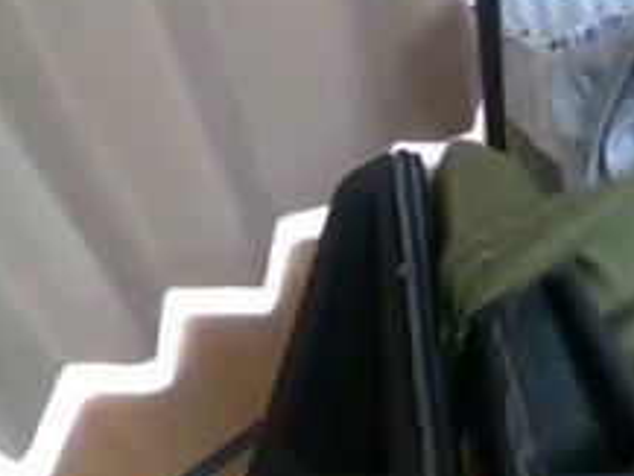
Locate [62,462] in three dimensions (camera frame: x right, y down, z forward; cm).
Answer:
(-31.0, 27.2, 117.9)

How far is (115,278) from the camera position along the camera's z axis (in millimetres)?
1111

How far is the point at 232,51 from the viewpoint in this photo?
41.45 inches

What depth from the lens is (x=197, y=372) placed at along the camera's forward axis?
1.228 meters

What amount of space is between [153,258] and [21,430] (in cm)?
26.0

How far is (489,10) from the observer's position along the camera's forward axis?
81.2 centimetres

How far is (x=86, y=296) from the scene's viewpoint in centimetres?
110.8

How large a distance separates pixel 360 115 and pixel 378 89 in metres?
0.040

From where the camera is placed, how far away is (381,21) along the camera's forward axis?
1.137 metres

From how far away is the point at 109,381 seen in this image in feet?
3.998

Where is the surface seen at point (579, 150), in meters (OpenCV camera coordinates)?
(0.220, -0.075, 0.799)

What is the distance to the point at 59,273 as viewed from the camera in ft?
3.501

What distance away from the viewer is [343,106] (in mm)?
1187

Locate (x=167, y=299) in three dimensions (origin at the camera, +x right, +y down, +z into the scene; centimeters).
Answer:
(-19.1, 7.5, 122.6)
